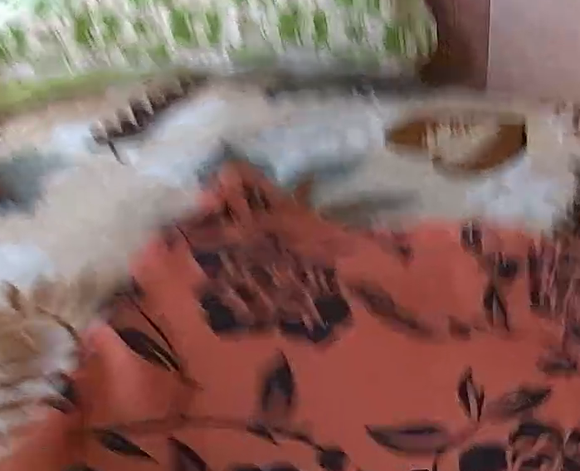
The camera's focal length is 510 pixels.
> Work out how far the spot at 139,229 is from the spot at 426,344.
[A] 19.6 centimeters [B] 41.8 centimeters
A
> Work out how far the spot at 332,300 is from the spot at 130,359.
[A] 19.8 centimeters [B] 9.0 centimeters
B
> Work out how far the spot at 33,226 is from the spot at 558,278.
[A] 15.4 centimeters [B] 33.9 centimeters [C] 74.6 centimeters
B
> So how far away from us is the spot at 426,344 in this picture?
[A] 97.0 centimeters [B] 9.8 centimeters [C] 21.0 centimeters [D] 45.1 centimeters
C
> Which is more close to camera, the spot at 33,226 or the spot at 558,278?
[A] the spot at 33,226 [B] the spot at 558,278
B
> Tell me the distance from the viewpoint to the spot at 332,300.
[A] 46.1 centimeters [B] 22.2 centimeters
B
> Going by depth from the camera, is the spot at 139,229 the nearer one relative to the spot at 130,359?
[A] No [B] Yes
A
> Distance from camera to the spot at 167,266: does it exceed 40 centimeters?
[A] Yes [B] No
B
